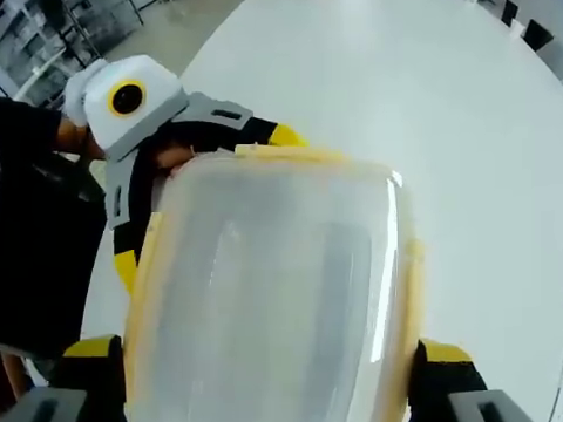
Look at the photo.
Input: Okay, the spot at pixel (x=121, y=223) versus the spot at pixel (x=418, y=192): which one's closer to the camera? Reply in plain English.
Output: Depth-wise, of the spot at pixel (x=121, y=223) and the spot at pixel (x=418, y=192), the nearer is the spot at pixel (x=121, y=223).
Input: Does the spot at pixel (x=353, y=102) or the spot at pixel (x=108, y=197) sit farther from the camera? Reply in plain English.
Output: Of the spot at pixel (x=353, y=102) and the spot at pixel (x=108, y=197), the more remote from the camera is the spot at pixel (x=353, y=102).
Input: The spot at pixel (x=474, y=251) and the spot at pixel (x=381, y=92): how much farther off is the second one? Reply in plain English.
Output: With the spot at pixel (x=474, y=251) set to zero depth, the spot at pixel (x=381, y=92) sits at 9.5cm.
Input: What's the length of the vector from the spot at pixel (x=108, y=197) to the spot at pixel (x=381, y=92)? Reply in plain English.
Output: The actual distance between the spot at pixel (x=108, y=197) and the spot at pixel (x=381, y=92) is close to 31.6cm.
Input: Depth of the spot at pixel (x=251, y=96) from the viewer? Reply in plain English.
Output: The depth at the spot at pixel (x=251, y=96) is 28.6cm.
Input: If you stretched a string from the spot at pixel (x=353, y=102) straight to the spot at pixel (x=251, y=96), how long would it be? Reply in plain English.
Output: The spot at pixel (x=251, y=96) lies at a distance from the spot at pixel (x=353, y=102) of about 12.4cm.
